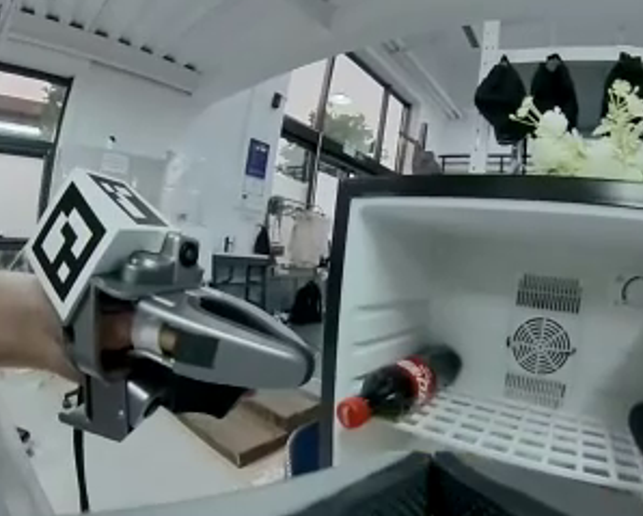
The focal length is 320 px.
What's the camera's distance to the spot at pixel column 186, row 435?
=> 79.7 in
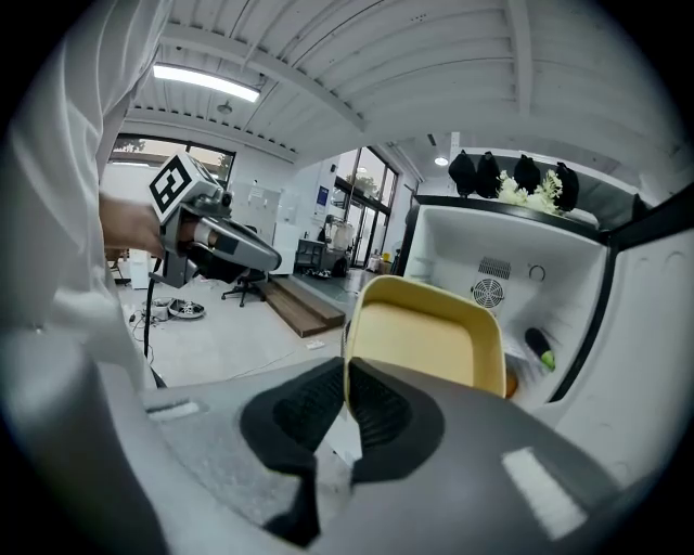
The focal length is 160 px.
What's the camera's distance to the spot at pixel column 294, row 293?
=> 106.0 in
